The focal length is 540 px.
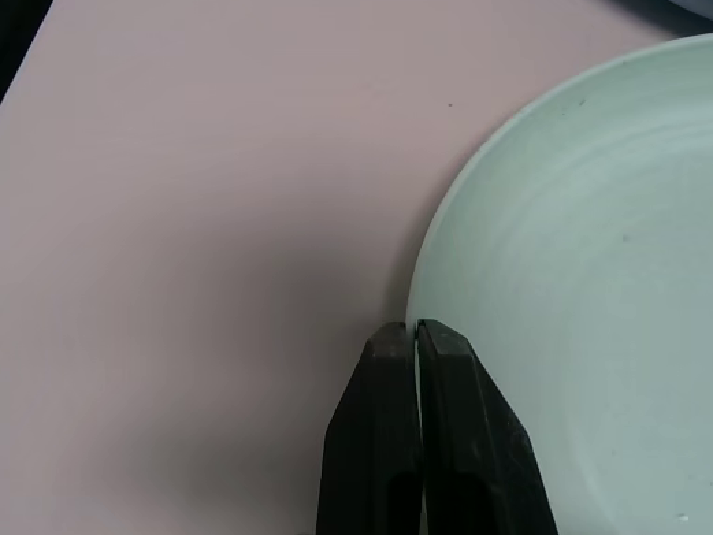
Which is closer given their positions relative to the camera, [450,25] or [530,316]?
[530,316]

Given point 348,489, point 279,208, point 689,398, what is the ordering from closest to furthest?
point 348,489 → point 689,398 → point 279,208

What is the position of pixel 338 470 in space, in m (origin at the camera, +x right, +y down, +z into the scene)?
(-0.003, 0.030, 0.077)

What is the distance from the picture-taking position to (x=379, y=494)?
2.82 inches

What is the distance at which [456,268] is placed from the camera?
129mm

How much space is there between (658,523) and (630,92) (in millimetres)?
103

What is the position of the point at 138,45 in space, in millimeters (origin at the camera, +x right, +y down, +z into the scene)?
(-69, -71, 171)

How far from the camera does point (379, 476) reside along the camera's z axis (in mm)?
74

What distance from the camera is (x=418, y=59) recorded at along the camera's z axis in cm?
17.0

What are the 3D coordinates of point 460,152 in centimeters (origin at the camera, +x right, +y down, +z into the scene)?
(3.1, -3.4, 16.0)

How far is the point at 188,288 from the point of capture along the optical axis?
0.148 meters

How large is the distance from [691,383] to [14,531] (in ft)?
0.554

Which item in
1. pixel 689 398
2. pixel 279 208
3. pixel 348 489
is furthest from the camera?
pixel 279 208

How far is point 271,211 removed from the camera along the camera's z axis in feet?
0.507

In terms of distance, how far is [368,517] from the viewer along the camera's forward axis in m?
0.070

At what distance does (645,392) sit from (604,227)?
0.134ft

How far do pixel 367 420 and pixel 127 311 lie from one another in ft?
0.292

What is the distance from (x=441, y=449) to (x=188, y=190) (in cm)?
11.1

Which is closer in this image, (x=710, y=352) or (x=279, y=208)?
(x=710, y=352)

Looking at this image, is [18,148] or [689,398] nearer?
[689,398]

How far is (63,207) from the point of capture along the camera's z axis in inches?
6.11

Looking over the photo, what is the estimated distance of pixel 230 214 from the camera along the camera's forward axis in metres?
0.154

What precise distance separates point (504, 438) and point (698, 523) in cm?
7.4
